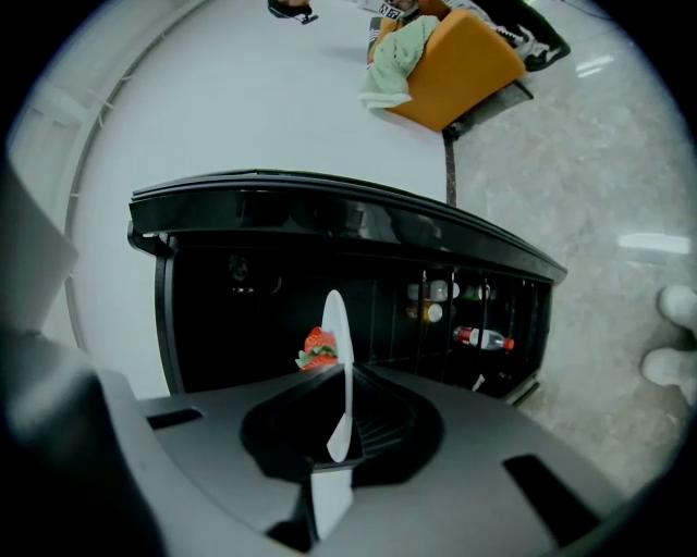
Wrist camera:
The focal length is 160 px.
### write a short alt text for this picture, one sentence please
a fisheye view from a gripper over an open black drawer with a toy-like strawberry and some small bottles inside.

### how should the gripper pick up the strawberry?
gently, with a light squeeze

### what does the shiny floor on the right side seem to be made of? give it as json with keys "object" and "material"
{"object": "floor", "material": "polished stone or tile"}

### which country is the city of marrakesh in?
morocco

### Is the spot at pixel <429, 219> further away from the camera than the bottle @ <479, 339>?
no

